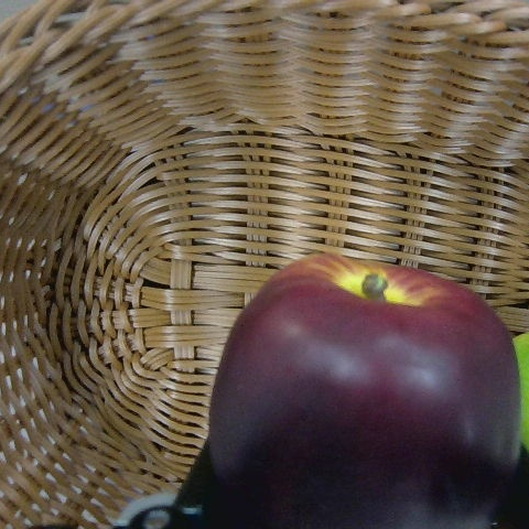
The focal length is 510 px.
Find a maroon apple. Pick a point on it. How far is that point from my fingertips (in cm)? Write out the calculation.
Where the fingertips would meet: at (357, 452), depth ≈ 16.0 cm
Maroon apple: at (366, 408), depth ≈ 11.5 cm
Forward = object depth − fingertip depth = 11.5 − 16.0 = -4.5 cm
Right of the fingertips ≈ -0.1 cm
Down from the fingertips ≈ -2.7 cm
Total distance = √(forward² + right² + down²) = √((-4.5)² + (-0.1)² + (-2.7)²) = 5.2 cm
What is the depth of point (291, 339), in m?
0.121
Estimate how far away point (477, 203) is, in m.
0.229
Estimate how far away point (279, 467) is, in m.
0.121
